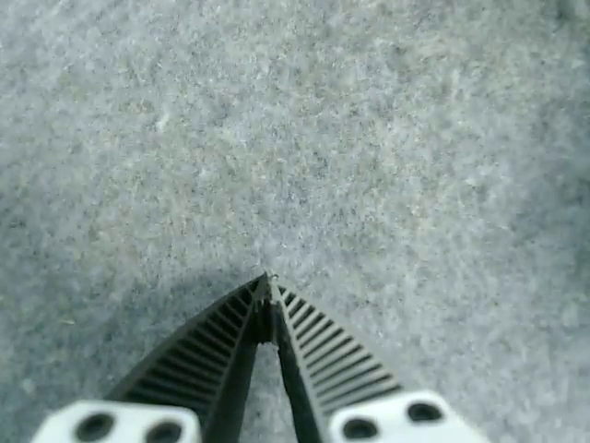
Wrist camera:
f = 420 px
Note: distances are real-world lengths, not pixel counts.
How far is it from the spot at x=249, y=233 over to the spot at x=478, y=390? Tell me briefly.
Best guess: 3.4 inches.
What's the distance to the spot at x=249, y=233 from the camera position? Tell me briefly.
That's 5.5 inches.
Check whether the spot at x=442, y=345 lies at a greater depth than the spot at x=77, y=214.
nope
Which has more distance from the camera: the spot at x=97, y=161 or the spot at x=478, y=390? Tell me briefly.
My answer is the spot at x=97, y=161.
